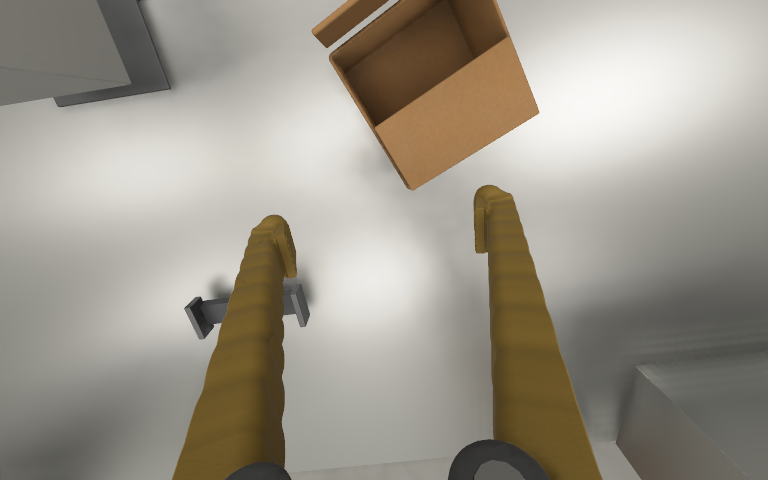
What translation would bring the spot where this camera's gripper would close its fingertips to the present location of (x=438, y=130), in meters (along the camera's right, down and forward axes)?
(0.066, -0.117, 0.114)

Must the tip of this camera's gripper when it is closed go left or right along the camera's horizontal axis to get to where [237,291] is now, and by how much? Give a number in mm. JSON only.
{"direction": "left", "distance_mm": 65}

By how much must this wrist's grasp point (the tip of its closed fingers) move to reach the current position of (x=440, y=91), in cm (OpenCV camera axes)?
(6.5, -15.4, 9.7)

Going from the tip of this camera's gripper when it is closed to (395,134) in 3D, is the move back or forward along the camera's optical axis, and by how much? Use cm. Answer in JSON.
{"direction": "forward", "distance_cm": 11.5}

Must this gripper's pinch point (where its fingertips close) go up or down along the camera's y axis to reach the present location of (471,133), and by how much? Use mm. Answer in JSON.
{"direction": "up", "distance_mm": 114}

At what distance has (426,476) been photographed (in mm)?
2026

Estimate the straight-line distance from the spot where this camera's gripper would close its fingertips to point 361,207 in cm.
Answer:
30.0

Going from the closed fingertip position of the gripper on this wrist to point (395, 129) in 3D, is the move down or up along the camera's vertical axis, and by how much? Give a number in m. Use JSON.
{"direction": "up", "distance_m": 0.117}

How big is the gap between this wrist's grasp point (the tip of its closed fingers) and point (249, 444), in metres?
0.178

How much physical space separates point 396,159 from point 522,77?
0.538 feet

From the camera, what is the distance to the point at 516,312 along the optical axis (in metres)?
0.095

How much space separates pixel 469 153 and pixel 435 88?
8.4 centimetres

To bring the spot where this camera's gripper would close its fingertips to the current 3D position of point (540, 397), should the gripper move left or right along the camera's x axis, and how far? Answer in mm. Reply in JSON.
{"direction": "right", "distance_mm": 38}

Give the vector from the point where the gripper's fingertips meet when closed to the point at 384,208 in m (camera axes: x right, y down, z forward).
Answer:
(0.003, -0.044, 0.295)

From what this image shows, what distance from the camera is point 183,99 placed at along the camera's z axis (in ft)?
1.499

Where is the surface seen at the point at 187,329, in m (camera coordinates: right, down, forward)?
(-0.420, 0.191, 0.629)

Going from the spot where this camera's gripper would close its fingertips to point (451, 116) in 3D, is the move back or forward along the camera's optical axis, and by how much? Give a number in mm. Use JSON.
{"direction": "forward", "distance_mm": 108}

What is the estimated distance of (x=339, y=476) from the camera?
210.2 centimetres

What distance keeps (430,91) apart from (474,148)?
0.084 meters

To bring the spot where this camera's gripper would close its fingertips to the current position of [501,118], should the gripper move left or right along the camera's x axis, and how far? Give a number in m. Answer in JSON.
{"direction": "right", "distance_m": 0.138}
